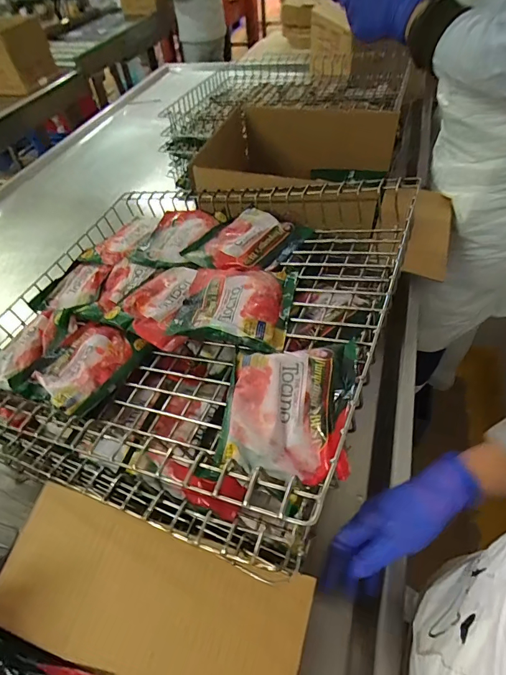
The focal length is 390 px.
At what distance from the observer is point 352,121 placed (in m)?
0.722

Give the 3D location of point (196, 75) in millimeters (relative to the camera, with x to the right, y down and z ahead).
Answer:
(-220, -1026, 1535)

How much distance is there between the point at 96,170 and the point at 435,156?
936mm

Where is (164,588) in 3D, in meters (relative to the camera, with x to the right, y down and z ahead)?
(-0.080, 0.228, 0.350)

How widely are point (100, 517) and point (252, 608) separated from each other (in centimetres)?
16.9

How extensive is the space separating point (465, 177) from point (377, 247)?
37.5 cm

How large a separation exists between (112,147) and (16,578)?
125.1 centimetres

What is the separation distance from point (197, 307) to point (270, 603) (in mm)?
310

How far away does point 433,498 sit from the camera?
36.3cm

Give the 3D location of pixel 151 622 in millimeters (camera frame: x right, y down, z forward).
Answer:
(-90, 252, 341)

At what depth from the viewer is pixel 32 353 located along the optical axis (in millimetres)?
511

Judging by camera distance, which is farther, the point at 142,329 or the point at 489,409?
the point at 489,409

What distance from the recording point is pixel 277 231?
0.563m

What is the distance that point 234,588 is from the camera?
13.43 inches

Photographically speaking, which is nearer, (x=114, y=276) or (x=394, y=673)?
(x=394, y=673)

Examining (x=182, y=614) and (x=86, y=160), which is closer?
(x=182, y=614)

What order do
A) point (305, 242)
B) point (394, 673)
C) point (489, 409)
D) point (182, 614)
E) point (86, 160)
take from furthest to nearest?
point (489, 409), point (86, 160), point (305, 242), point (394, 673), point (182, 614)

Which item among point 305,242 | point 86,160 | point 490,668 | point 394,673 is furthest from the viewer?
point 86,160

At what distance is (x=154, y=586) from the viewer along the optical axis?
351 millimetres

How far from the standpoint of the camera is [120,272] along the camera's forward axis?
56.7 cm

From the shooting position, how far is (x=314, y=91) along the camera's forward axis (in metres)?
0.998

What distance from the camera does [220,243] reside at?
558mm

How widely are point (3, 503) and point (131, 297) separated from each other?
0.356 metres
